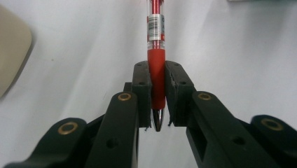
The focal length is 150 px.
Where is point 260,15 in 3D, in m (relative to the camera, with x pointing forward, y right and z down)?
(0.158, 0.117, -0.072)

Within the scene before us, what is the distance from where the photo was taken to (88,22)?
0.148m

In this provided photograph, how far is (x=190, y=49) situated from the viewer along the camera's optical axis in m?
0.150

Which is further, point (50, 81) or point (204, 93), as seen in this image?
point (50, 81)

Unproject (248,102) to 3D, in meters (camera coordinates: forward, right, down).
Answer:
(0.148, 0.097, 0.018)

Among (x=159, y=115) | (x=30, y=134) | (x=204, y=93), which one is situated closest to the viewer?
(x=204, y=93)

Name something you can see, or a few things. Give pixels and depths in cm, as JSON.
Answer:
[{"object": "beige square cup", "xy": [10, 52], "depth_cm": 11.9}, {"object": "red pen", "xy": [156, 66], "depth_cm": 9.7}]

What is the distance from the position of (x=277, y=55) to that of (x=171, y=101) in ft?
0.468

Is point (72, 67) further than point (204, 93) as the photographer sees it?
Yes

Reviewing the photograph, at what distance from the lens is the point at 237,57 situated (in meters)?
0.152

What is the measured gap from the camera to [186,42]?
0.495ft

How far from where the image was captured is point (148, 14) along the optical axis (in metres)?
0.095

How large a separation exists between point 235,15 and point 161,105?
0.430 ft

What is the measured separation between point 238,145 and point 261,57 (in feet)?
0.467

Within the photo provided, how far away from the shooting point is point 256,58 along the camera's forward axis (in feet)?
0.501

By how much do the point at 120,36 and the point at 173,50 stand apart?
0.054 metres

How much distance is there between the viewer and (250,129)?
6.3 centimetres

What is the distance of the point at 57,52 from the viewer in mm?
143
